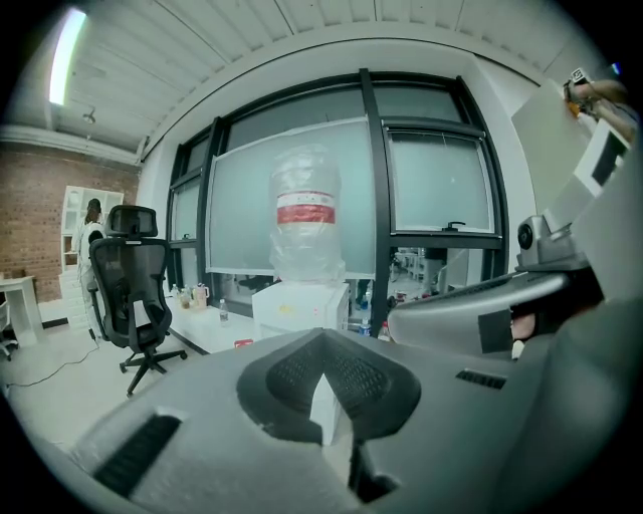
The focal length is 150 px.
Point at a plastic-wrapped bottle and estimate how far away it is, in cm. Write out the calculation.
Location: (304, 179)
Opposite edges: (274, 213), (336, 213)
Apparent span = 336 - 274 = 62 px
Physical span: about 20.3 cm
Depth = focal length * physical span / apparent span = 150 * 20.3 / 62 = 49.1 cm
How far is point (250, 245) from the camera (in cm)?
122.5
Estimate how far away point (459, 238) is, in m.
0.77
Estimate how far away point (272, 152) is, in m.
1.12
